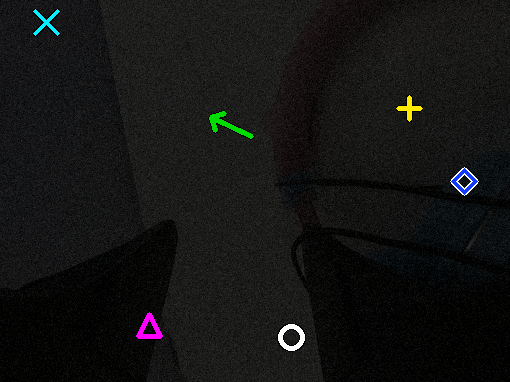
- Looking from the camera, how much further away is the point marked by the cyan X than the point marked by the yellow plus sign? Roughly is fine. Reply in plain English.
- 9 inches, approximately.
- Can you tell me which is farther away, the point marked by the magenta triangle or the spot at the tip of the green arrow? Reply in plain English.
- The spot at the tip of the green arrow, it's more distant.
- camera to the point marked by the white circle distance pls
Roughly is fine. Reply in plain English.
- That's 13 inches.
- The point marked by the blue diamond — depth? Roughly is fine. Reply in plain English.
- Looks like 4 inches.
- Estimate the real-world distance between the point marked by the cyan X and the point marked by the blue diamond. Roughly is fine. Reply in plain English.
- Approximately 20 inches.
